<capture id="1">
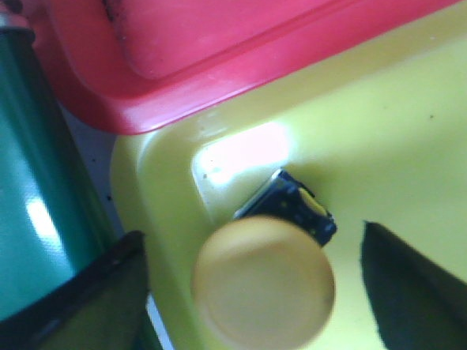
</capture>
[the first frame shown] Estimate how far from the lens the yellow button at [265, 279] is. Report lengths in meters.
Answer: 0.100 m
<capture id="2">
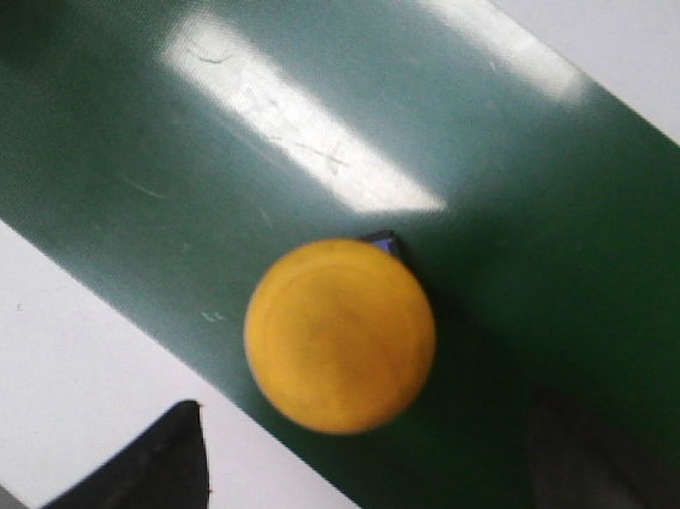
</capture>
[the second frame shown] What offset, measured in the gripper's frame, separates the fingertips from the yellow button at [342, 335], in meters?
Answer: left: 0.006 m, up: 0.018 m, forward: 0.009 m
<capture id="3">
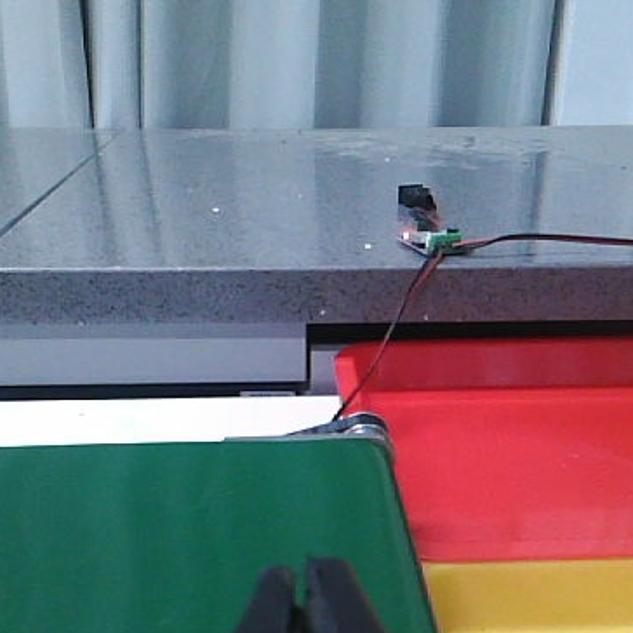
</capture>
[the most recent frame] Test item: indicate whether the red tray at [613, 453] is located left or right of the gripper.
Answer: right
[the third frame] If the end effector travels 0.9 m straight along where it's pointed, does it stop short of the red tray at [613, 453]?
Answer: no
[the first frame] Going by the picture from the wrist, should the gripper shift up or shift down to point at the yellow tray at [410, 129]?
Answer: up
